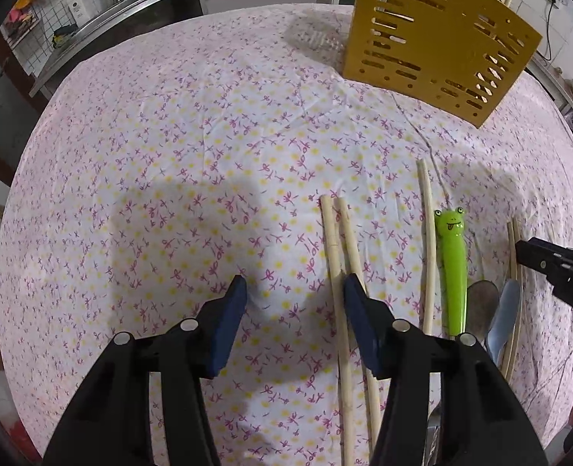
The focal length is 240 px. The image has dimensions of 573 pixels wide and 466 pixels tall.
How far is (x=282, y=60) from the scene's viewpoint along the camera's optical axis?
0.574 ft

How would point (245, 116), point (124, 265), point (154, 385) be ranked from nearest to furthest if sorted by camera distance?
point (154, 385) → point (124, 265) → point (245, 116)

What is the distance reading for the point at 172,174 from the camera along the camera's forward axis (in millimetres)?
143

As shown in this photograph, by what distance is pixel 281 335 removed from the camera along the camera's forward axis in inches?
4.67

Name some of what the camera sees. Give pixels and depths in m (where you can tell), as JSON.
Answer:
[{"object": "steel sink counter", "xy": [102, 20]}, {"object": "single chopstick", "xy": [428, 246], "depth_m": 0.127}, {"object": "yellow slotted holder", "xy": [428, 47], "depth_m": 0.113}, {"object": "green frog-handled utensil", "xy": [453, 269], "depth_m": 0.116}, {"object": "floral tablecloth", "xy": [179, 150], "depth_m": 0.148}]

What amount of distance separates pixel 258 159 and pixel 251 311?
3.60 inches

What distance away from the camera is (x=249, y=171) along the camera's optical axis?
0.469ft

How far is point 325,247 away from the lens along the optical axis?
0.13 metres

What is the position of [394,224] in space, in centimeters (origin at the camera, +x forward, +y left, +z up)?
(13.4, -6.6, 0.5)

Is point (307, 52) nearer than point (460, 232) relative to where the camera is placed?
No

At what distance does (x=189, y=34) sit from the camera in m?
0.20

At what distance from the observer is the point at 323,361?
11.4cm

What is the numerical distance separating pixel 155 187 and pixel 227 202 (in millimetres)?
55

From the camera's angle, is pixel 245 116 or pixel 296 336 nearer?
pixel 296 336

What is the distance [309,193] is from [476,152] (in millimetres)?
162

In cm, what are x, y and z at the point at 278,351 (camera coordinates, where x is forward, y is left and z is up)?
(11.6, 0.5, -6.4)

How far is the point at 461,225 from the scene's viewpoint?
12.0cm

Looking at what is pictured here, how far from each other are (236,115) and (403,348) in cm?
17.1
